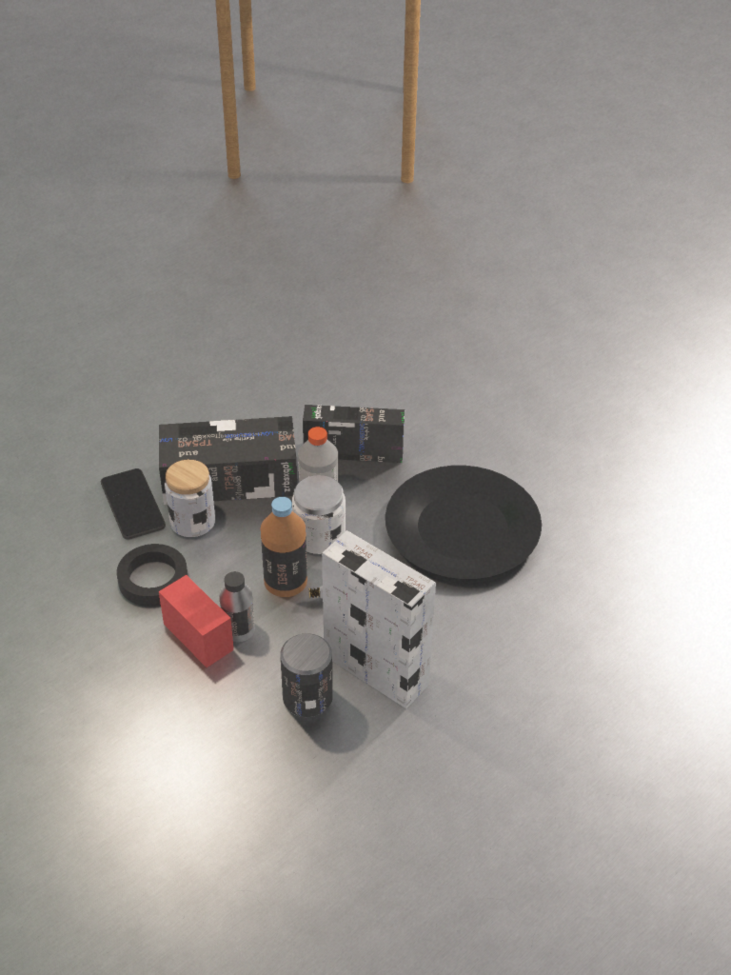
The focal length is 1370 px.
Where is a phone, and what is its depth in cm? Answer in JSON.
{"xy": [132, 504], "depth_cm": 229.1}
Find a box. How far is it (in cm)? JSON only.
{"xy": [359, 431], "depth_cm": 233.2}
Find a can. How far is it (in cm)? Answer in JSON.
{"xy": [306, 675], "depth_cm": 192.5}
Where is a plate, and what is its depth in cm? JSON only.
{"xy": [463, 522], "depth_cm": 227.4}
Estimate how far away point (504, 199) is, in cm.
295.5
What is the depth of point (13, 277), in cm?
274.3
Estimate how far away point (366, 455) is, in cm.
237.1
